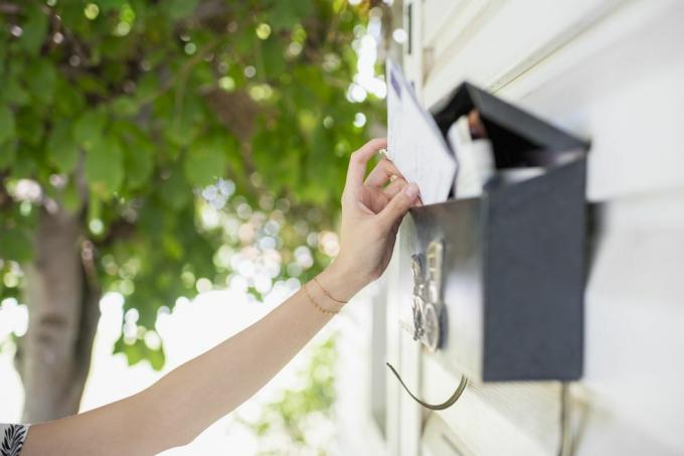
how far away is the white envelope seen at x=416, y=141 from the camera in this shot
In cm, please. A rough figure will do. Around 112 centimeters.
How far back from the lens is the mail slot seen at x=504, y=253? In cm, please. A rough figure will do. Close to 98 centimeters.
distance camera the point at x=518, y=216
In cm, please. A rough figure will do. 97 centimeters or so.
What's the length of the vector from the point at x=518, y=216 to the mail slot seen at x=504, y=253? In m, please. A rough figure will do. Roughly 0.04 meters.
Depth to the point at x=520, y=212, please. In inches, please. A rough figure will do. Depth: 38 inches.
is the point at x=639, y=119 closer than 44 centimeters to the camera no
